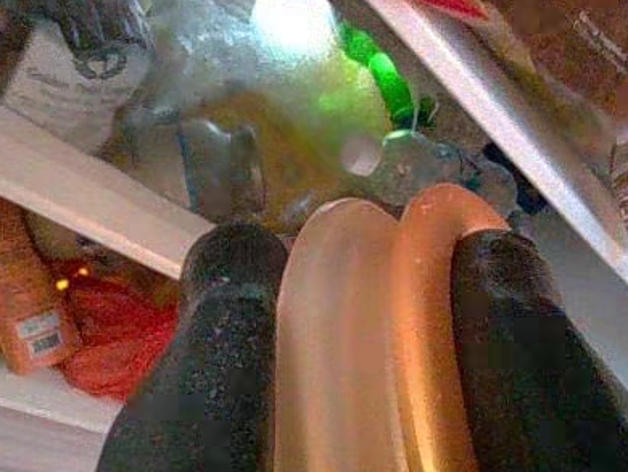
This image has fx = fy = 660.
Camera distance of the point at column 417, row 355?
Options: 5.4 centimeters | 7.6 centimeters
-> 7.6 centimeters
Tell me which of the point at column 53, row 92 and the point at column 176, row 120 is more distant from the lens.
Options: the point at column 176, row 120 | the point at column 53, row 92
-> the point at column 176, row 120
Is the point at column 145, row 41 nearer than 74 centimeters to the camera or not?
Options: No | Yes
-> Yes
